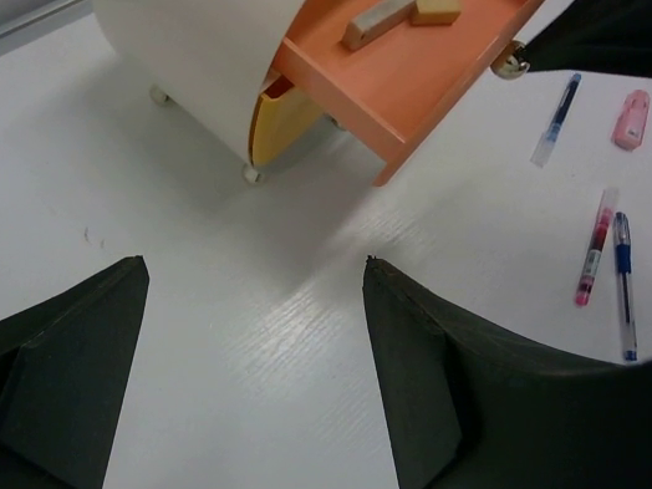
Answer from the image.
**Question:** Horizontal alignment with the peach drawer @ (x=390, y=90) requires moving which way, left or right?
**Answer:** Hmm, right.

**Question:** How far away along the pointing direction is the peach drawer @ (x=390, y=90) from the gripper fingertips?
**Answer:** 7 inches or so.

